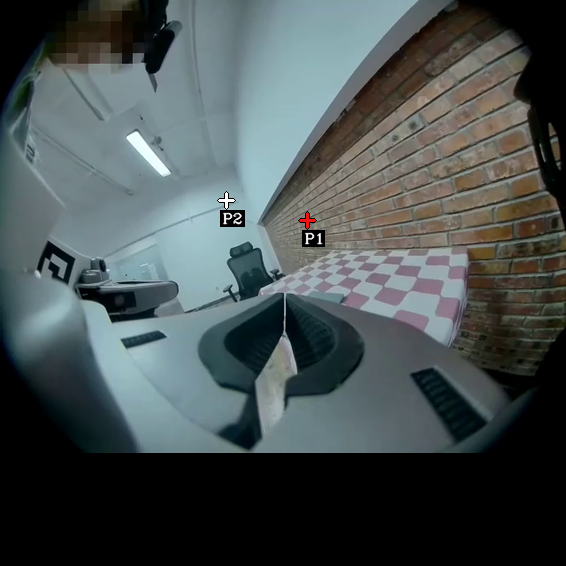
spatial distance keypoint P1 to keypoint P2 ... 2.60m.
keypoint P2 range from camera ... 3.14m.
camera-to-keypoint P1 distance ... 1.21m.
